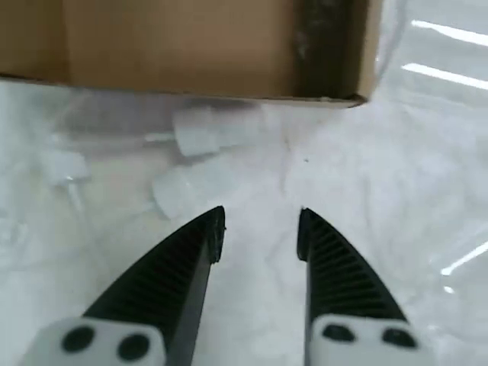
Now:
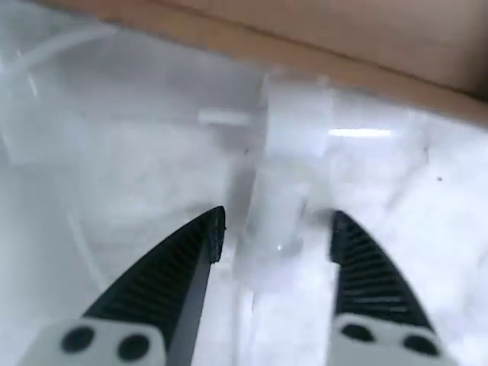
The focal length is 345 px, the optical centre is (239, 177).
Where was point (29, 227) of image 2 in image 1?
[60, 245]
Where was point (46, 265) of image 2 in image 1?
[71, 275]
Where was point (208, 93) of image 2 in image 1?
[156, 130]
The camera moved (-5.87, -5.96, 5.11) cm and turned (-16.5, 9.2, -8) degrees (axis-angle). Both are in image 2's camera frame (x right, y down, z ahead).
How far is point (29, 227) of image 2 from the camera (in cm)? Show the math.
Match in image 1: (60, 245)
Lens distortion: small
Corrected for the turn = (60, 245) rotated by (16.5, -9.2, 8) degrees = (-18, 114)
Parallax in y = 114 − 227 = -113 px
Pixels from centre = 114 − 177 = -63 px
Depth = (focal length × move down − pixels from centre × move ahead) / parallax = (345 × (-5.96) − (-63) × 5.11) / (-113) = (-2056.2 − (-321.93)) / (-113) = -1734.27 / (-113) = 15.3 cm
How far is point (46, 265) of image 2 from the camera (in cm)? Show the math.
Match in image 1: (71, 275)
Lens distortion: small
Corrected for the turn = (71, 275) rotated by (16.5, -9.2, 8) degrees = (-4, 148)
Parallax in y = 148 − 265 = -117 px
Pixels from centre = 148 − 177 = -29 px
Depth = (focal length × move down − pixels from centre × move ahead) / parallax = (345 × (-5.96) − (-29) × 5.11) / (-117) = (-2056.2 − (-148.19)) / (-117) = -1908.01 / (-117) = 16.3 cm
